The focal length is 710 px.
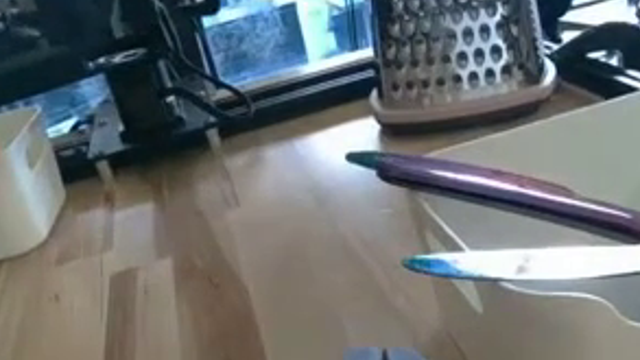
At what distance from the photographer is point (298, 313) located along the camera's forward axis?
39.0 centimetres

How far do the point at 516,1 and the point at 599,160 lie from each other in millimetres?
231

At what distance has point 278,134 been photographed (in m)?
0.677

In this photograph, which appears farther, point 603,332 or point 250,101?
point 250,101

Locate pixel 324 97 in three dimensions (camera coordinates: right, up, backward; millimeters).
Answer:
(4, 82, -719)

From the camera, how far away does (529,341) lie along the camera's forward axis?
9.67 inches

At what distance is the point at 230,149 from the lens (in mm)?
667

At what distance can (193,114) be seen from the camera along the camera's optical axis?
2.291 feet

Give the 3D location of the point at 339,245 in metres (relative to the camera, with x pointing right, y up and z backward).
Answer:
(0.013, -0.043, -0.453)

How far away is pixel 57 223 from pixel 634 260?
466 mm

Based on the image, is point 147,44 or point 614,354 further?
point 147,44

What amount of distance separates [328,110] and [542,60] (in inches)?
8.48

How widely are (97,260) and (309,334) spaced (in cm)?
21.0

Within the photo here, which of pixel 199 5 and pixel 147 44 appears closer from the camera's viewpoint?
pixel 199 5

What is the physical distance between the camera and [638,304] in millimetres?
327

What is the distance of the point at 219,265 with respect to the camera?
46.3 centimetres

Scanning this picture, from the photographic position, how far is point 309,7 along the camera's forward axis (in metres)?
3.170

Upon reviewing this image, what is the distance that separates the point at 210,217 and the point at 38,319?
0.147 meters

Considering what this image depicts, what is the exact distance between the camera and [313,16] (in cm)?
318.9

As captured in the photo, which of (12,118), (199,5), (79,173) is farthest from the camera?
(79,173)

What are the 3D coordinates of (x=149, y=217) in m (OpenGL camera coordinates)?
(-0.136, -0.030, -0.562)

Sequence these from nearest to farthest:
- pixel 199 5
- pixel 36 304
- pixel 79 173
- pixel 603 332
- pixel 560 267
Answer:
pixel 603 332, pixel 560 267, pixel 36 304, pixel 199 5, pixel 79 173

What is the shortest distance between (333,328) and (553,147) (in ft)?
0.484
